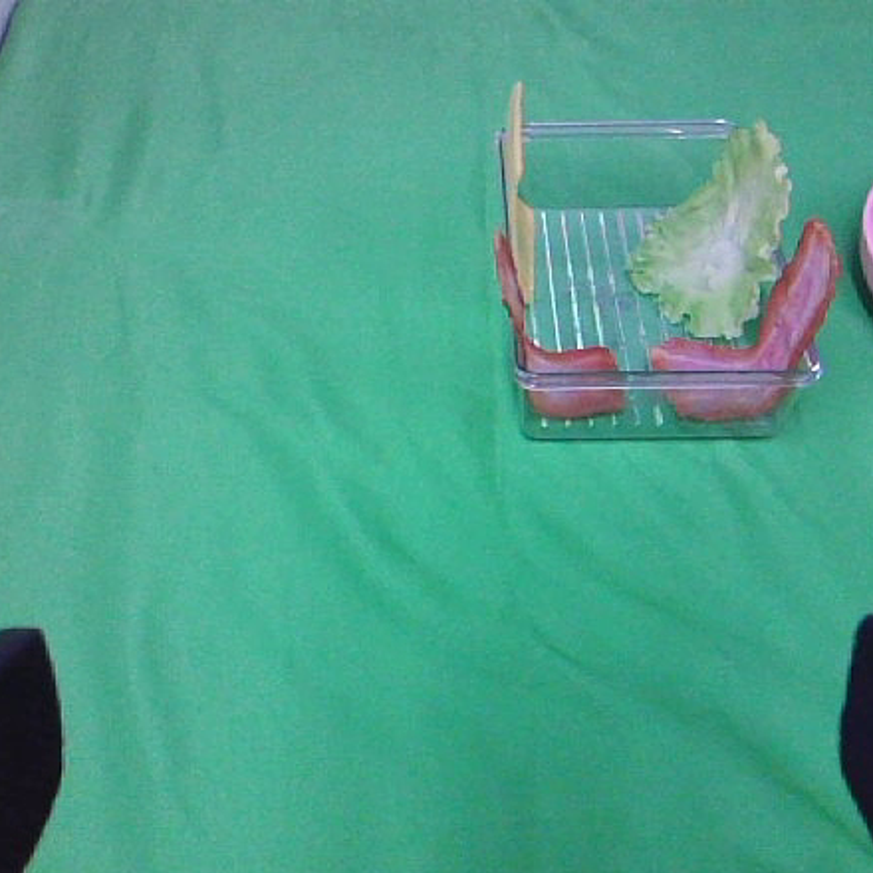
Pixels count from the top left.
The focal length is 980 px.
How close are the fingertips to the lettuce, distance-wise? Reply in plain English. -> I'd put it at 44 centimetres.
